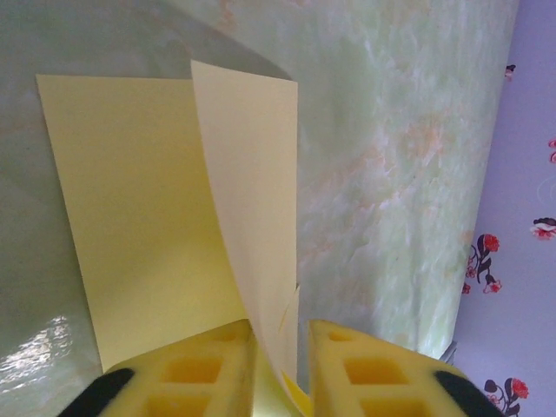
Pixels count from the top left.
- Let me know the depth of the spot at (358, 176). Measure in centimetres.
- 21.5 cm
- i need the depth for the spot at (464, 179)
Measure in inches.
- 17.5 in
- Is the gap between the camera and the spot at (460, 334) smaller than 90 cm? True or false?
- True
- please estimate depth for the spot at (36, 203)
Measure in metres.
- 0.085 m
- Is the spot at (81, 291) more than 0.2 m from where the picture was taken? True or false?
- False
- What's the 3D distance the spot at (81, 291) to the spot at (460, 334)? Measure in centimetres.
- 69.0 cm
